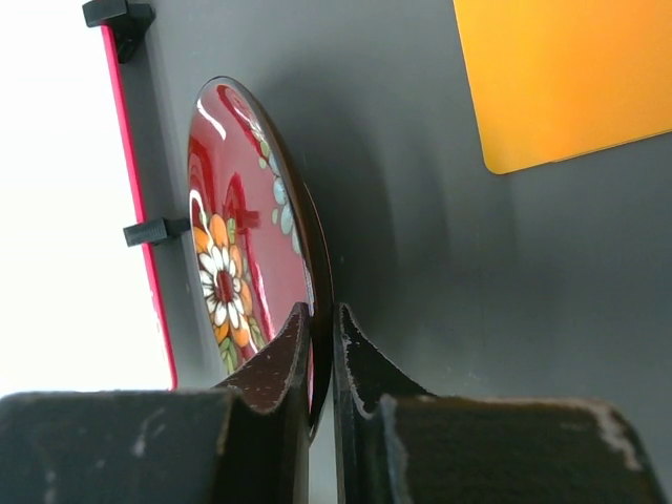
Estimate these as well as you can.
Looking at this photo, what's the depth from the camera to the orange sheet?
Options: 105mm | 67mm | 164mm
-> 105mm
